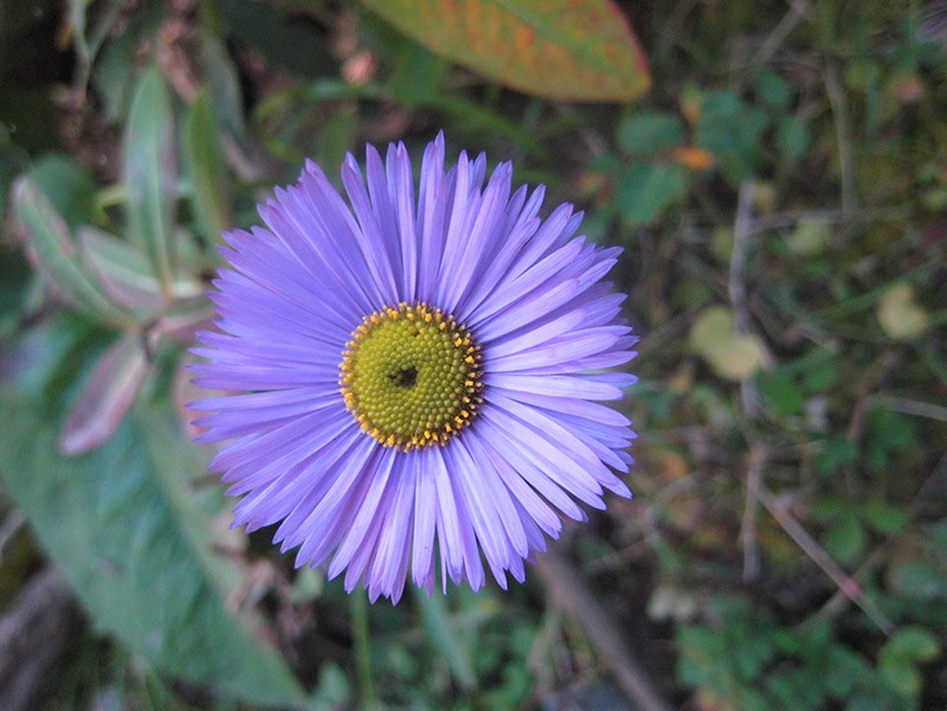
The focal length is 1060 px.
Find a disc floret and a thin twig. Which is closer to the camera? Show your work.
Disc floret: at (411, 376), depth ≈ 11.6 cm
Thin twig: at (748, 380), depth ≈ 14.6 cm
Comparison: 11.6 < 14.6
Closer: disc floret
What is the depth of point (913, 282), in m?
0.14
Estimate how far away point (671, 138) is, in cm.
13.9
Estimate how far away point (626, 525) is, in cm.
15.7
